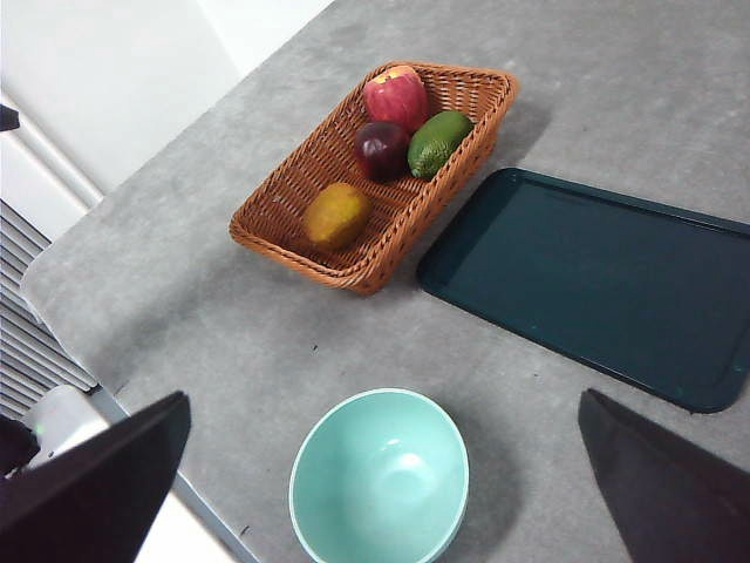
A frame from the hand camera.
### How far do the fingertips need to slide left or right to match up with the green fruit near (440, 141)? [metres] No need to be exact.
About 0.05 m to the right.

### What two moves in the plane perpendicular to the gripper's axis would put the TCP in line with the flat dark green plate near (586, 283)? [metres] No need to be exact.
Move the gripper 0.16 m to the right and 0.09 m down.

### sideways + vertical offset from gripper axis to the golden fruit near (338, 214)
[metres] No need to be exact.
In the gripper's frame, pointing the fingers straight at the golden fruit near (338, 214) calls for a shift of 0.04 m to the left and 0.05 m down.

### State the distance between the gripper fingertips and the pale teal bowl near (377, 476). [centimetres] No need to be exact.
29 cm from the fingertips.

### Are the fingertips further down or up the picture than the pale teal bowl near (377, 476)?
In the picture, the fingertips appear further up.

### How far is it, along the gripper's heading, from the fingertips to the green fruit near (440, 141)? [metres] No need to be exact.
Roughly 0.42 m.

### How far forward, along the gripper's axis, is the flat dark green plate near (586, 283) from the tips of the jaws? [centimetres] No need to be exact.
29 cm forward.

